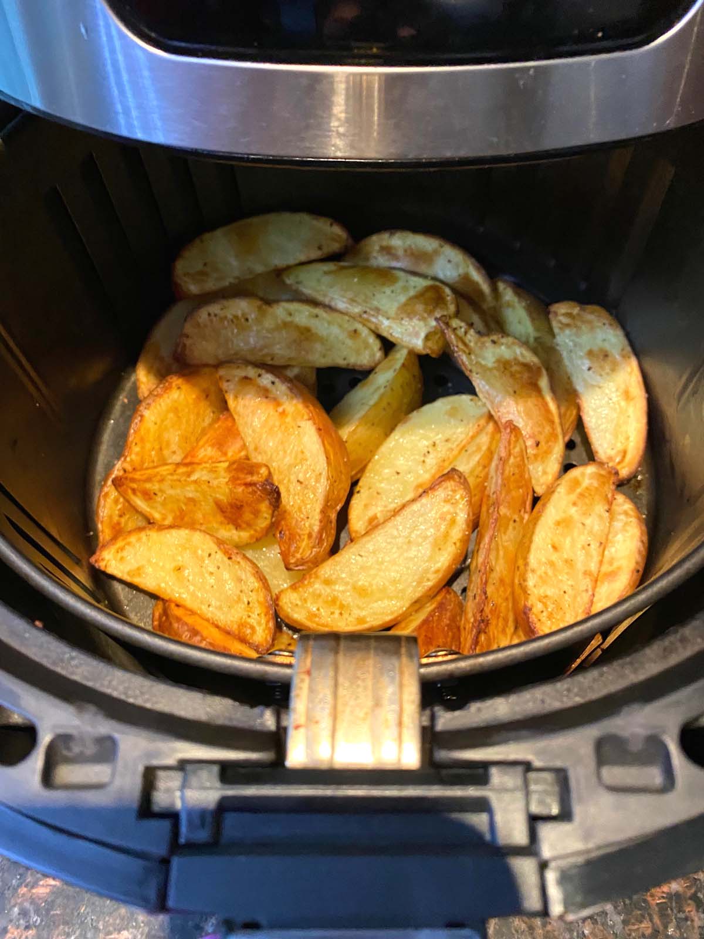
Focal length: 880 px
For this photo, is the pale potato wedge at (x=497, y=549) or the perforated basket bottom at (x=327, y=397) closer to the camera? The closer one is the pale potato wedge.
How far into the scene is the point at (x=19, y=317), counting from the camera? The camera is 28cm from the point at (x=19, y=317).
What depth does the camera see the point at (x=87, y=665) at? About 20cm.
What's the distance to the point at (x=471, y=10) from the camera position? 17cm or so.
Need depth of the point at (x=641, y=2) from the camera. Roughly 18cm from the viewpoint.
The pale potato wedge at (x=497, y=549) to the perforated basket bottom at (x=327, y=397), how far? Best guess: 11cm.
I want to know how far the point at (x=19, y=317) is from the point at (x=471, y=10). Roughly 17cm in a straight line.
